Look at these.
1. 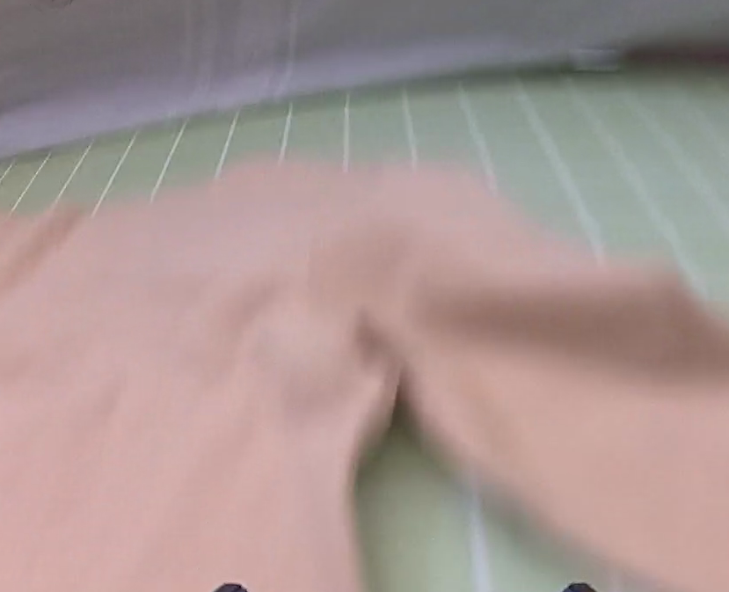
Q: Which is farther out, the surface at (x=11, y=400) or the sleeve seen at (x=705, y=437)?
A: The surface at (x=11, y=400).
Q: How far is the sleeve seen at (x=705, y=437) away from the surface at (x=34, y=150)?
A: 0.49 metres.
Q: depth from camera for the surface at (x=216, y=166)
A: 0.39 metres.
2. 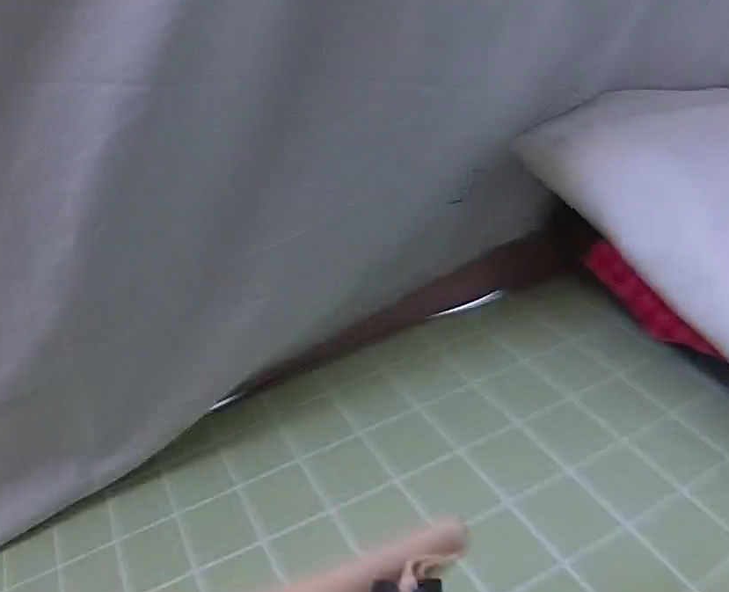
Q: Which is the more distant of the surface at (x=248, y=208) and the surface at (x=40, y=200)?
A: The surface at (x=248, y=208).
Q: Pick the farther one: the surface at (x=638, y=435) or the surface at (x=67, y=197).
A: The surface at (x=638, y=435).
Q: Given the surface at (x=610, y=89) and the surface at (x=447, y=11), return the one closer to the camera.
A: The surface at (x=447, y=11).
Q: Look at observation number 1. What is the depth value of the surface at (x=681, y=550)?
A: 0.17 metres.
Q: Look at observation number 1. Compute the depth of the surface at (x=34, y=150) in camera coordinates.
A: 0.46 metres.
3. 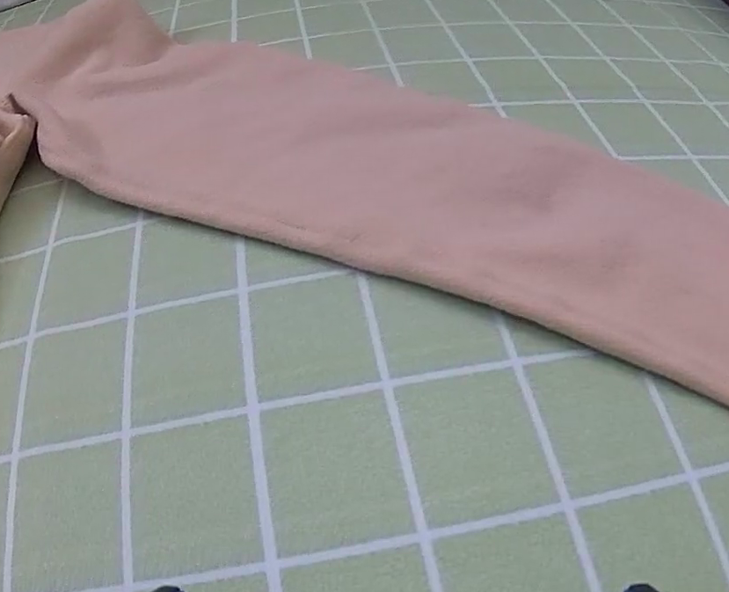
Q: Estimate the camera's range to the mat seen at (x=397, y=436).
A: 0.17 metres.
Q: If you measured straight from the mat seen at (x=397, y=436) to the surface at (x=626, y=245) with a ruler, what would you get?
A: 0.11 metres.
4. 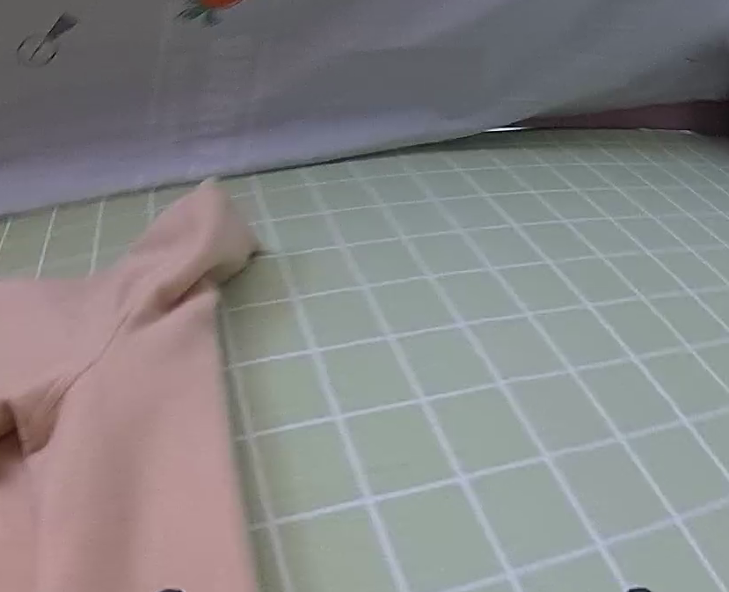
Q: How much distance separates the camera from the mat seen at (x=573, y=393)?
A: 0.29 metres.
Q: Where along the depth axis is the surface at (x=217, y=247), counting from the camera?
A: 0.32 metres.
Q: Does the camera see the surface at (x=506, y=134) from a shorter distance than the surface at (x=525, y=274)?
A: No.
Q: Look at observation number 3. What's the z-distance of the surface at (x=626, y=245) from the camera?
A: 0.22 metres.
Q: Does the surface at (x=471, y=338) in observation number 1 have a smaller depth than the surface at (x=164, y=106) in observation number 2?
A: Yes.
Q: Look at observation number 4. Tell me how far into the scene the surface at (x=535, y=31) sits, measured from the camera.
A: 0.48 metres.
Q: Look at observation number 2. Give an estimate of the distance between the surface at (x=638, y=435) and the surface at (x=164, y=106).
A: 0.29 metres.
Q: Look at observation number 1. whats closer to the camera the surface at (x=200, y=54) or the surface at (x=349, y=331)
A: The surface at (x=349, y=331).
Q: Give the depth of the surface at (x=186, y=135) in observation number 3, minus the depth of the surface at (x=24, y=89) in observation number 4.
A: -0.14 metres.
